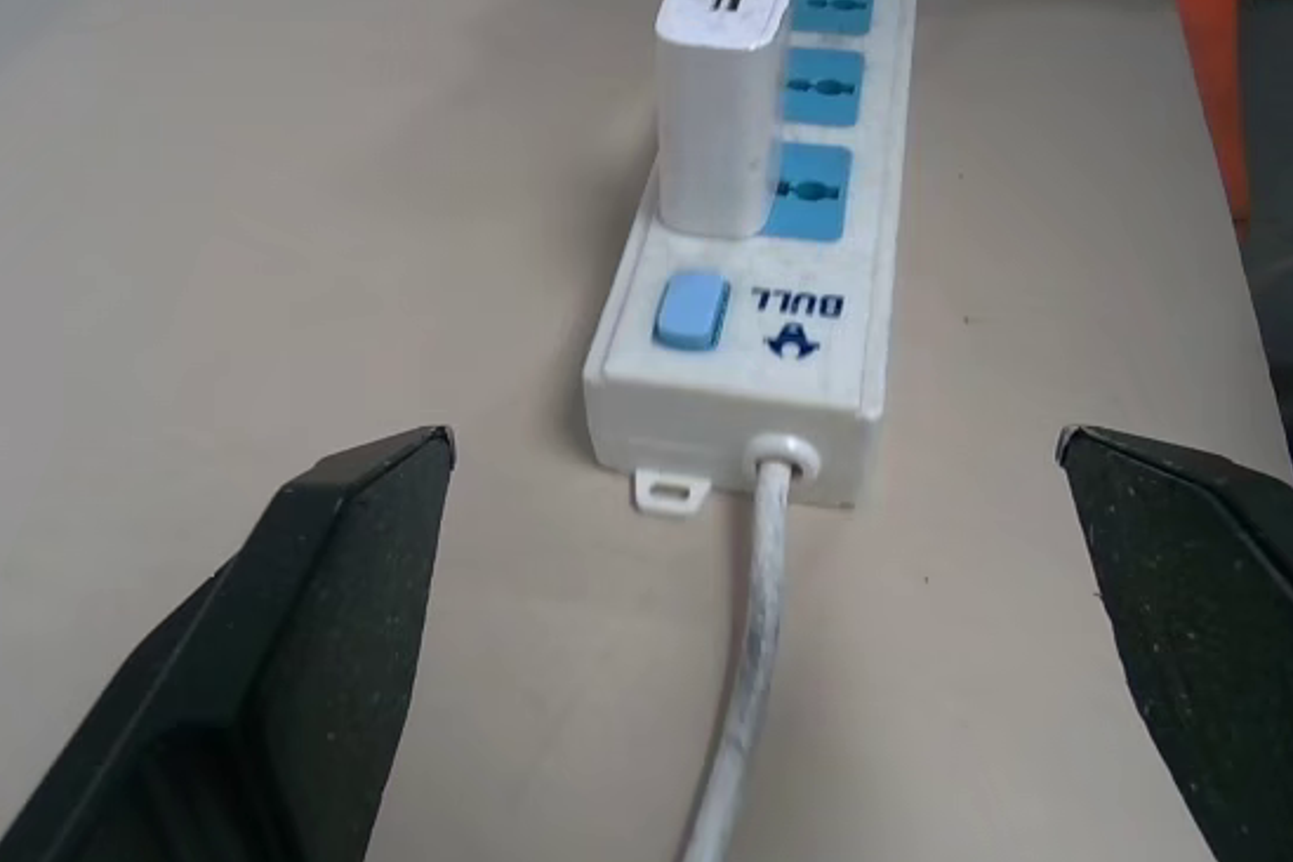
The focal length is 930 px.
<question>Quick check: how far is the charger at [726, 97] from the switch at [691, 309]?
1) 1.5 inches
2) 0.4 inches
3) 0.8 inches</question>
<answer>1</answer>
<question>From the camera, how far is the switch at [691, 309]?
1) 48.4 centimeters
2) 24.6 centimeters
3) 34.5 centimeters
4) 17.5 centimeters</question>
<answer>4</answer>
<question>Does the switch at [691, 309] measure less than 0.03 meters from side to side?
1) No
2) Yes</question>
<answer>2</answer>
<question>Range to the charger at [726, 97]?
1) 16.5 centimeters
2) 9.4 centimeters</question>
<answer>1</answer>
